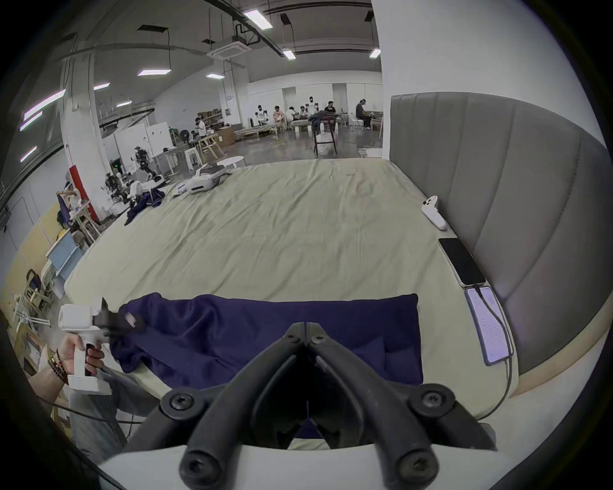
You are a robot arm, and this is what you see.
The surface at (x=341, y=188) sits 24.8in from the camera.
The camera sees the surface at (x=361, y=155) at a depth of 106.8in.
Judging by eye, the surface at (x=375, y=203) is 20.8in from the camera.
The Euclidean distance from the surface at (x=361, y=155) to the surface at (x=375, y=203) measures 105.6in.
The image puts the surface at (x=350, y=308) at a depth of 10.1in.
